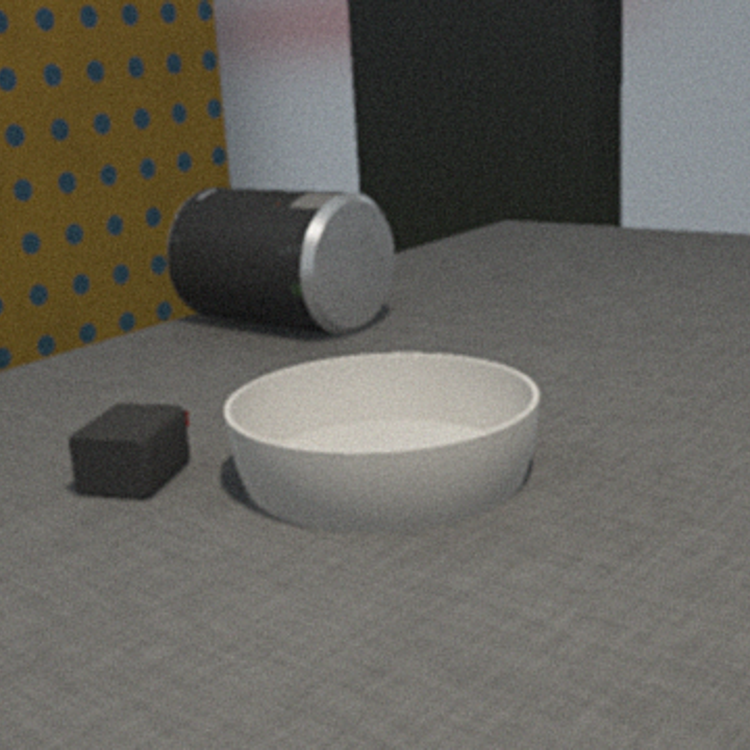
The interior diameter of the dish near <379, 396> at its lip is 105 mm.
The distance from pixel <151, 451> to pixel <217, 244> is 225 mm.
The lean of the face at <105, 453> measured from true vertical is 0 degrees.
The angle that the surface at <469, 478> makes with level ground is 80 degrees.
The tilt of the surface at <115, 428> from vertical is 88 degrees.
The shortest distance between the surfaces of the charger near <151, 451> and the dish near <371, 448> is 21 mm.
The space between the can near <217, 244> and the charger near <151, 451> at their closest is 139 mm.
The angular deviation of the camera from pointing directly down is 73 degrees.
